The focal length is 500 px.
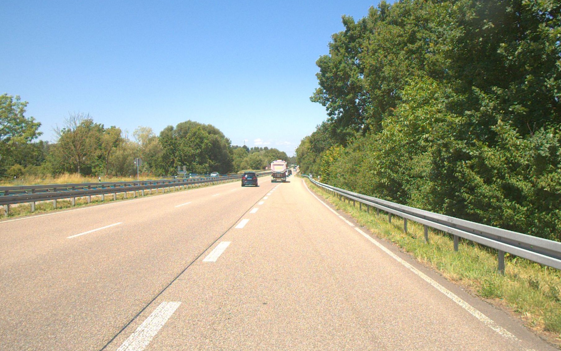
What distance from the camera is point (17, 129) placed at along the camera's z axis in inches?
2116

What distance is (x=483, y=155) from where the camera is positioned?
37.1 ft

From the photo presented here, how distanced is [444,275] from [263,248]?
13.4 feet

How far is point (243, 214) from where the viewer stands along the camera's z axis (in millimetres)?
20172

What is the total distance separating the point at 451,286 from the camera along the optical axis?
7.18 meters

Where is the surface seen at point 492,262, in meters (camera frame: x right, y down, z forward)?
(3.65, 1.42, 8.66)

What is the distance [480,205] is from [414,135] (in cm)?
808

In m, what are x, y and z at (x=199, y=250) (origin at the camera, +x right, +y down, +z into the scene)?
(-1.67, 1.47, 10.36)

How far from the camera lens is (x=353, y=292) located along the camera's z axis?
6753 mm

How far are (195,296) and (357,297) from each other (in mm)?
2095

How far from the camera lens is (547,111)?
13.1 metres

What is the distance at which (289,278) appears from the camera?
765 centimetres

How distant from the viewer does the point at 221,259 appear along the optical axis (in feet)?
30.3

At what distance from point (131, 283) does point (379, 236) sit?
7356mm

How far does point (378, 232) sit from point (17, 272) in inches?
339

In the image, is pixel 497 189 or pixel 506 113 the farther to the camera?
pixel 506 113

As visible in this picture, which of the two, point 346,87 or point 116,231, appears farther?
point 346,87

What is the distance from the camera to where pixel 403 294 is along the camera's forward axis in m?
6.66

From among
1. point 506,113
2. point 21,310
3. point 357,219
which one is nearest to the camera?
point 21,310

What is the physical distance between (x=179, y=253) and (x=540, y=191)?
285 inches

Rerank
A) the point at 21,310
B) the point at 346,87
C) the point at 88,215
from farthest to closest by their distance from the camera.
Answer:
the point at 346,87 > the point at 88,215 > the point at 21,310

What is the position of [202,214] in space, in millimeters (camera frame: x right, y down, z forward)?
(-3088, 1473, 19907)

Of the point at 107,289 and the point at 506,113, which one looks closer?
the point at 107,289
